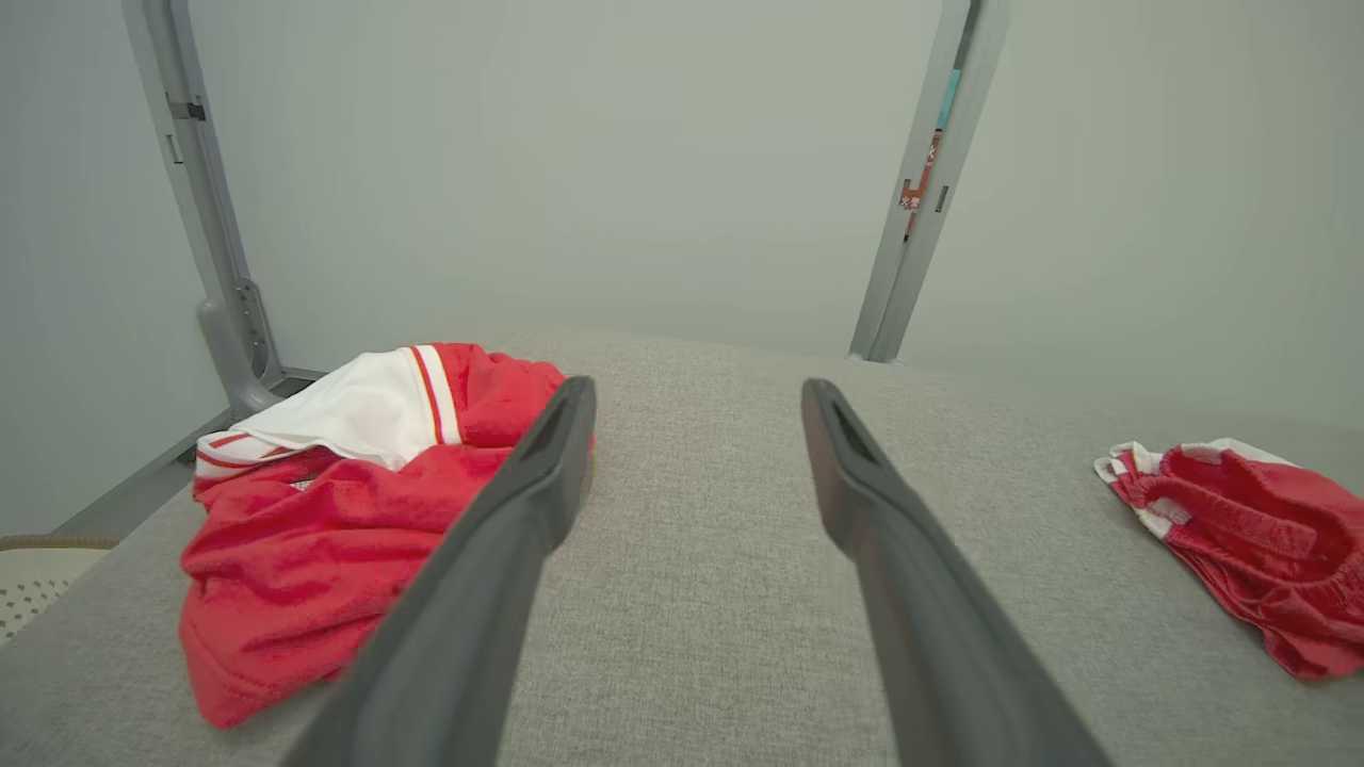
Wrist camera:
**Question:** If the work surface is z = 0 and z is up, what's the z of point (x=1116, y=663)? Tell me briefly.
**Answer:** Measured up from the work surface, point (x=1116, y=663) is at 0.000 m.

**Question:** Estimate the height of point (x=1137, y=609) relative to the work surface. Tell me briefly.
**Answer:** Relative to the work surface, the height of point (x=1137, y=609) is 0.000 m.

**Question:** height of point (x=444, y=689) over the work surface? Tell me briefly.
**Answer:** Relative to the work surface, the height of point (x=444, y=689) is 0.148 m.

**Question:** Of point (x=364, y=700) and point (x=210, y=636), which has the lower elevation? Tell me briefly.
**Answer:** Of point (x=364, y=700) and point (x=210, y=636), point (x=210, y=636) is lower.

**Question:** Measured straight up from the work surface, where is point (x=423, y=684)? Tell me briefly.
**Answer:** Point (x=423, y=684) is 0.149 m above the work surface.

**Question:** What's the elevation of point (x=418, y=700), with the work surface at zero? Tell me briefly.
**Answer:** Measured up from the work surface, point (x=418, y=700) is at 0.149 m.

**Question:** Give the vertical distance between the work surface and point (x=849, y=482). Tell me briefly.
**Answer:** Measured up from the work surface, point (x=849, y=482) is at 0.156 m.

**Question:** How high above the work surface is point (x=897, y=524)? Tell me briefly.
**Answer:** Measured up from the work surface, point (x=897, y=524) is at 0.156 m.

